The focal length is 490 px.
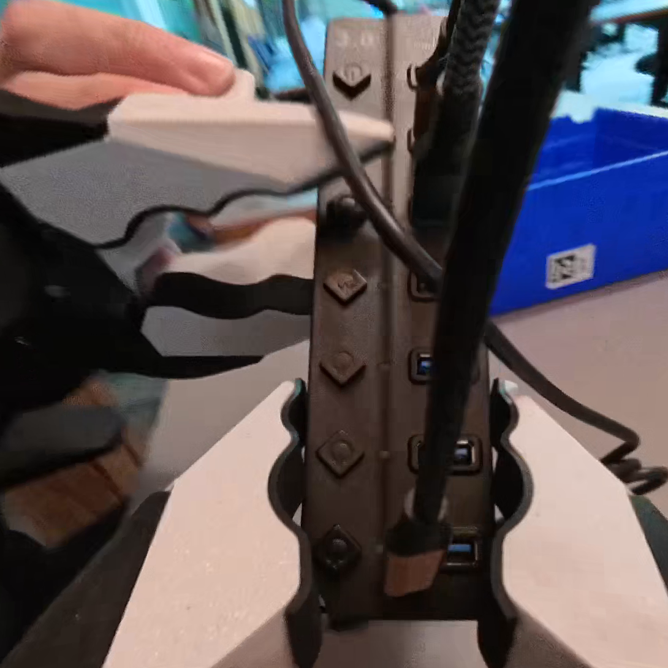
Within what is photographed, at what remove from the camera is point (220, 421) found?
0.386 m

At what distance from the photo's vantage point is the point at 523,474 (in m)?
0.088

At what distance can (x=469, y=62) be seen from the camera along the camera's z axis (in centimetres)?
10.3

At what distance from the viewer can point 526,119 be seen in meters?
0.053

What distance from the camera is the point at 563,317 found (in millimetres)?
402

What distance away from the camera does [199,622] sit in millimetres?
64

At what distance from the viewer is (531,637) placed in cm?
5.8

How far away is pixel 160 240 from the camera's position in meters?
0.194

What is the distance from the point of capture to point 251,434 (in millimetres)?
107
